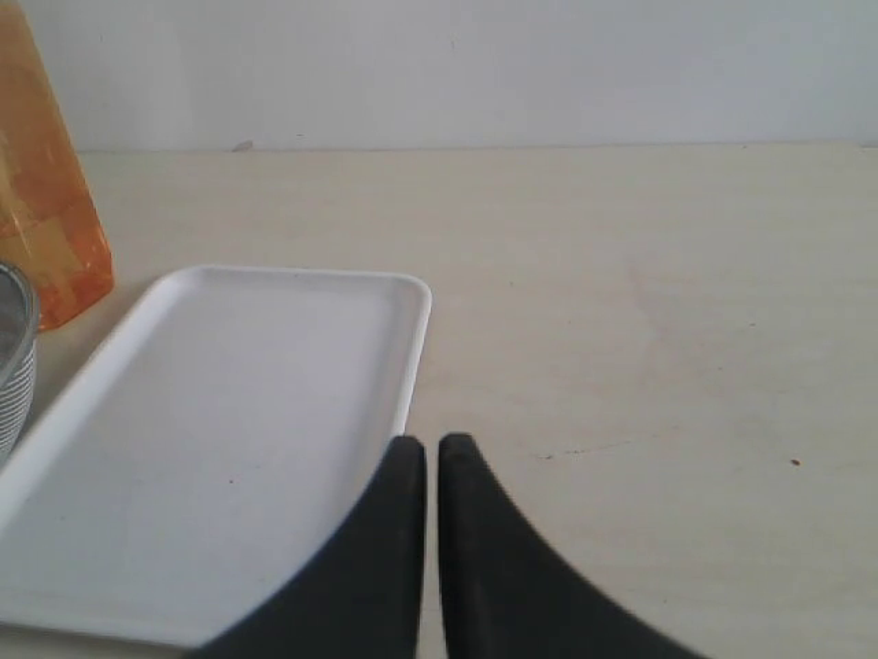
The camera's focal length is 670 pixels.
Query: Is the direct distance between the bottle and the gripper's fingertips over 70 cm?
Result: no
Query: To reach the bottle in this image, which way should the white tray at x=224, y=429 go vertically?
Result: up
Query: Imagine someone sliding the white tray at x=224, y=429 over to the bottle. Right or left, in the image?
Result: left
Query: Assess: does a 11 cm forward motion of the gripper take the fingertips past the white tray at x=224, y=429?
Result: no
